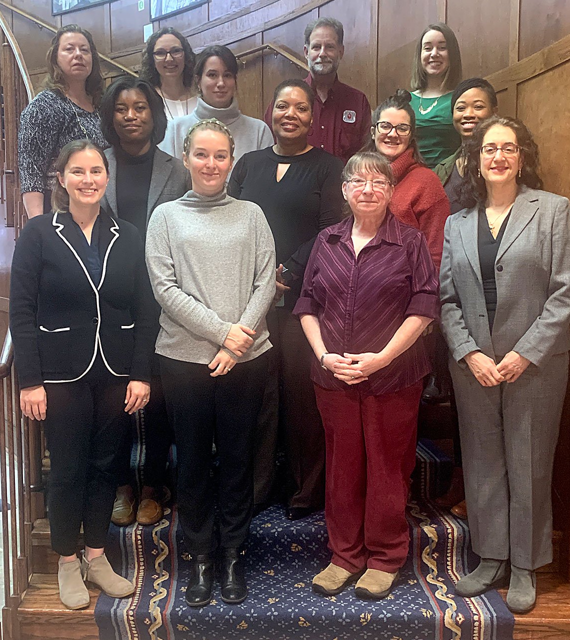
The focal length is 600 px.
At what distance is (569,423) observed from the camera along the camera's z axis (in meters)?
2.05

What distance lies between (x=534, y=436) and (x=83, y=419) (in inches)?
54.2

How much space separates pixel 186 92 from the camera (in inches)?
101

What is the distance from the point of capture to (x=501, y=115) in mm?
2494

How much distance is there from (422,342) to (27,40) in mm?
3380

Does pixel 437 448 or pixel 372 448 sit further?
pixel 437 448

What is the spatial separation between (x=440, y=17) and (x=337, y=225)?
153 cm

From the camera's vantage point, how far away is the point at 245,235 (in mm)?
1816

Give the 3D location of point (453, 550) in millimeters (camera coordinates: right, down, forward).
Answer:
(585, 798, 2058)

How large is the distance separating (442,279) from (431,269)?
0.47 ft

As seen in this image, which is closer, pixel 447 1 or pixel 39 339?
pixel 39 339

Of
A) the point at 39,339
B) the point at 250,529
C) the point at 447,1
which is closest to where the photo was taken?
the point at 39,339

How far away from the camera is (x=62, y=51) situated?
7.30 feet

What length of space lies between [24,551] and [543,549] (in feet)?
5.68

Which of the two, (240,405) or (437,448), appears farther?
(437,448)

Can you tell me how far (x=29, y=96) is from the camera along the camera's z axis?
243cm

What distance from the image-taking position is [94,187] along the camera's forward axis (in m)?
1.79

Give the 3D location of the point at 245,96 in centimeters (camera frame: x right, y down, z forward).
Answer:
(-23, -132, 352)

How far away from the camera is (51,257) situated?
1.76m

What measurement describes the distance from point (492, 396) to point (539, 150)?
3.09ft

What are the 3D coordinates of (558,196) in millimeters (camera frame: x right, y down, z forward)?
(834, -376, 1806)

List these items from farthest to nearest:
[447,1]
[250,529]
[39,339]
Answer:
[447,1] → [250,529] → [39,339]

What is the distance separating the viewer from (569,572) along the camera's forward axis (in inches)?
80.0
